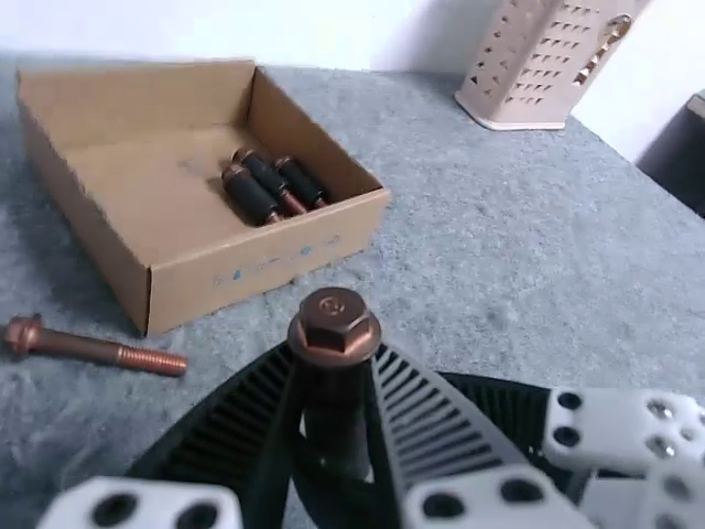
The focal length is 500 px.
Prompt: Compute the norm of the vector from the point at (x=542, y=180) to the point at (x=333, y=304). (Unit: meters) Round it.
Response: 0.37

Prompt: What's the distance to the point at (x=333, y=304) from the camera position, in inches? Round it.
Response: 4

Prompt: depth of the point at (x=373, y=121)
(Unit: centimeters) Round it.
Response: 41

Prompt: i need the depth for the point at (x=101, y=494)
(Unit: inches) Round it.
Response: 3

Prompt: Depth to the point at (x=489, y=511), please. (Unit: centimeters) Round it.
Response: 7

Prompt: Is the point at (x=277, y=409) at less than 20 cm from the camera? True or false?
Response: True

